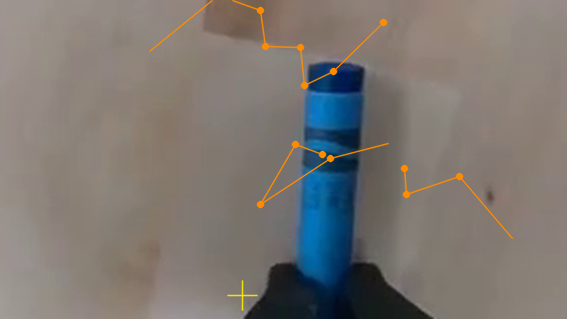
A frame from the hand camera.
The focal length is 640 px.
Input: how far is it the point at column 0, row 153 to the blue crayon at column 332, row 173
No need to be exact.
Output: 45 mm
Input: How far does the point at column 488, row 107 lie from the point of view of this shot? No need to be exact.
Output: 98 mm
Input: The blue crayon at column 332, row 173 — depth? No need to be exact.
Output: 90 mm
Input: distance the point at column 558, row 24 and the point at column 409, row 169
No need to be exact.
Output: 30 mm
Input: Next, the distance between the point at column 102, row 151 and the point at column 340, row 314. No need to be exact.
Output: 40 mm
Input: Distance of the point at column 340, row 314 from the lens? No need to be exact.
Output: 88 mm
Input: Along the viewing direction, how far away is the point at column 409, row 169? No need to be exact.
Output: 98 mm
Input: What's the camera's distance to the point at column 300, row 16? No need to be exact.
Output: 88 mm
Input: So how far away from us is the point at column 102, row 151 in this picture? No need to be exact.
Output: 88 mm
